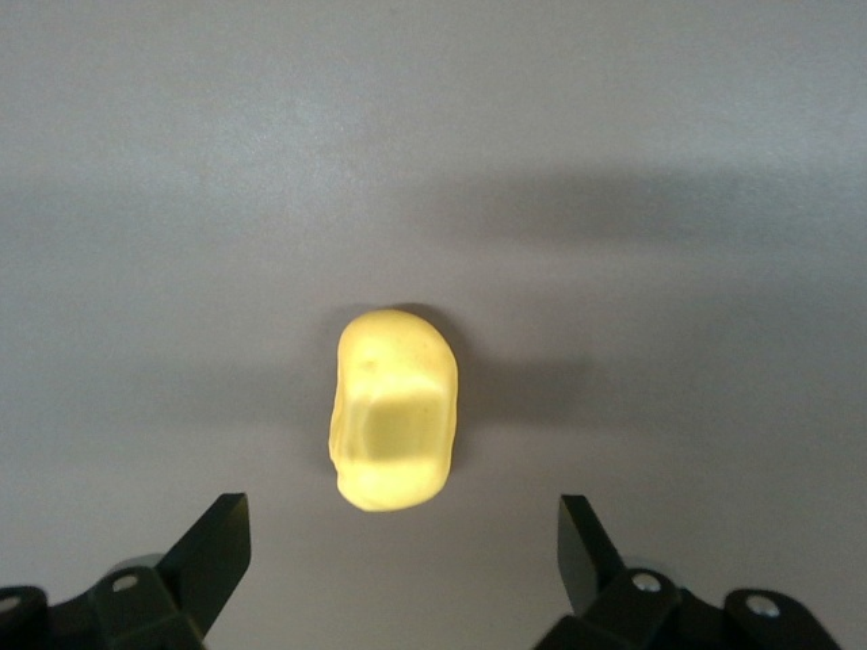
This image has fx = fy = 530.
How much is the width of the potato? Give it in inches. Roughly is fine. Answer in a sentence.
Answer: I'd estimate 2 inches.
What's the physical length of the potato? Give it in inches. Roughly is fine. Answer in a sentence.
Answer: It's 3 inches long.
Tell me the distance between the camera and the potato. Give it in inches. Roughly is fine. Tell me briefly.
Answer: About 9 inches from the camera.
